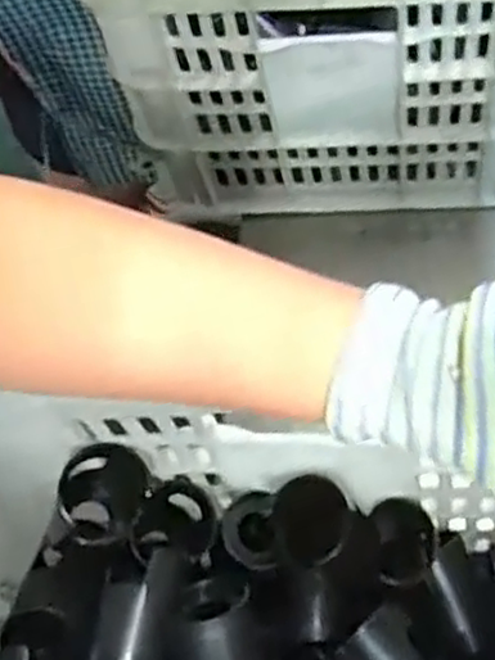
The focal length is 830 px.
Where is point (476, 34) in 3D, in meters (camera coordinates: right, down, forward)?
(0.153, -0.198, 0.521)

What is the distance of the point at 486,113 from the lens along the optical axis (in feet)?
1.954

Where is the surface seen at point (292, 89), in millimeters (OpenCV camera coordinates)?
(32, -175, 583)

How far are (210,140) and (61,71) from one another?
0.631ft

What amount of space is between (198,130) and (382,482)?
0.319 meters

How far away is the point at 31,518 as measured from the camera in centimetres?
44.9

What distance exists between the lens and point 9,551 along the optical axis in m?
0.454

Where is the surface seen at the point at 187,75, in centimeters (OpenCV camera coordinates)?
(-4.5, -18.5, 58.7)

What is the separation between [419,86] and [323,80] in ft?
0.231

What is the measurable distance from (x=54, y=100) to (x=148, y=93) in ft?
0.723

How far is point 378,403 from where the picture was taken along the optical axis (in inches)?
11.69

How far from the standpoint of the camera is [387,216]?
73.0 cm

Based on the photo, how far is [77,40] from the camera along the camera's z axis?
71.6 cm

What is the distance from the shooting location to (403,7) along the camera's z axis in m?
0.494

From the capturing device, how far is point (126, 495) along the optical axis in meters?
0.490

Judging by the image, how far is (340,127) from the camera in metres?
0.619
